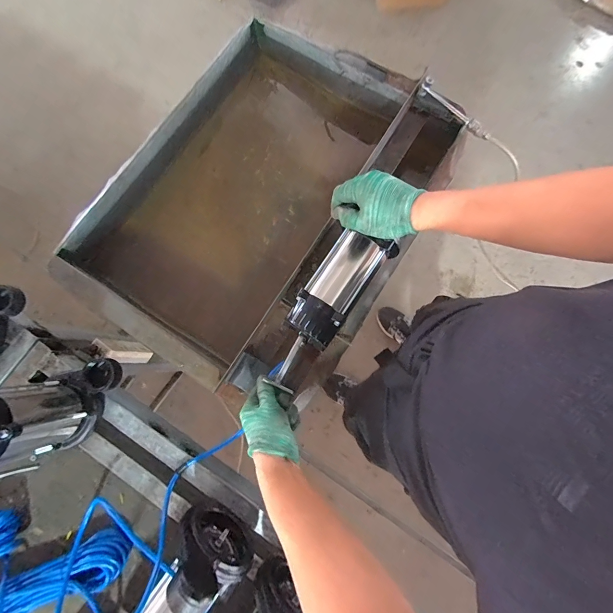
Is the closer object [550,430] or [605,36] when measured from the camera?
[550,430]

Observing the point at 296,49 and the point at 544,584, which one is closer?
the point at 544,584

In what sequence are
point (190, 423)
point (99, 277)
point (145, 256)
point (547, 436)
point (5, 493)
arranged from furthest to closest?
point (190, 423), point (145, 256), point (99, 277), point (5, 493), point (547, 436)

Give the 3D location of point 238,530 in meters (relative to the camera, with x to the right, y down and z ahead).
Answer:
(-0.114, 0.371, 0.558)

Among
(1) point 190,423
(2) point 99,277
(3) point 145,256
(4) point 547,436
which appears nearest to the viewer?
(4) point 547,436

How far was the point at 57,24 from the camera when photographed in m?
1.679

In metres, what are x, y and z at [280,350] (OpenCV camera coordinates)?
(-0.049, 0.081, 0.615)

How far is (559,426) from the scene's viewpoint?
212 millimetres

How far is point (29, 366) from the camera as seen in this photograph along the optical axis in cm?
62.3

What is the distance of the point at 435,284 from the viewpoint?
1.501 meters

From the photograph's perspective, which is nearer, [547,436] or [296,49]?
[547,436]

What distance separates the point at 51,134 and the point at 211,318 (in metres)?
1.773

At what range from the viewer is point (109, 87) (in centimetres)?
184.4

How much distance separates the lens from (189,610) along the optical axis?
1.309ft

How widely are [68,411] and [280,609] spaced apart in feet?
1.395

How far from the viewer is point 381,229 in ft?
1.491

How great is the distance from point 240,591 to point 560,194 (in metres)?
0.746

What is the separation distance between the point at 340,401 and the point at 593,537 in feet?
3.972

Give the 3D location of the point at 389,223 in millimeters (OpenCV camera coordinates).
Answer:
(113, -114, 446)

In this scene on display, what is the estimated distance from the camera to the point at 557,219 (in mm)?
361

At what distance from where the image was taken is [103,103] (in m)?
1.852

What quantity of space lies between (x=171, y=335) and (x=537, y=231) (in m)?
0.599

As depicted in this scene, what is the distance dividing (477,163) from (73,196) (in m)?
2.133
